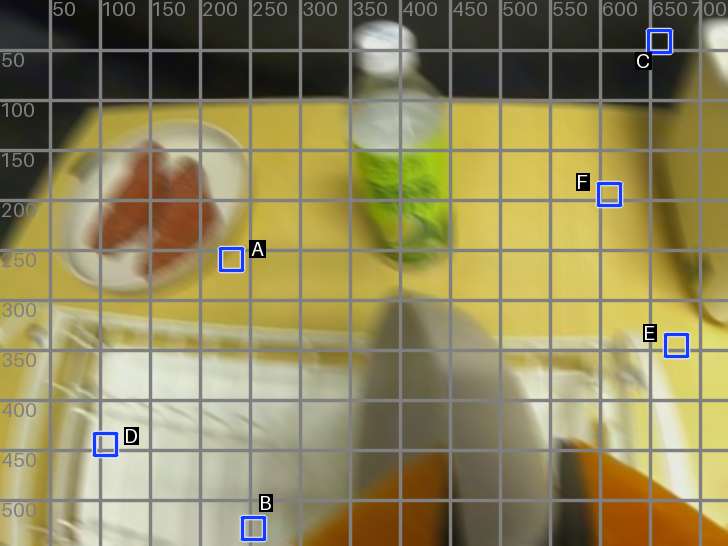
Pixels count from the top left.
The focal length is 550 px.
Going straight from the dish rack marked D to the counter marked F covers 48.4 cm.
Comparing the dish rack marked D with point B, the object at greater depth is the dish rack marked D.
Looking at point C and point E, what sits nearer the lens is point E.
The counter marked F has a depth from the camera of 43.5 cm.
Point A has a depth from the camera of 46.2 cm.
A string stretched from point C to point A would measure 50.4 cm.
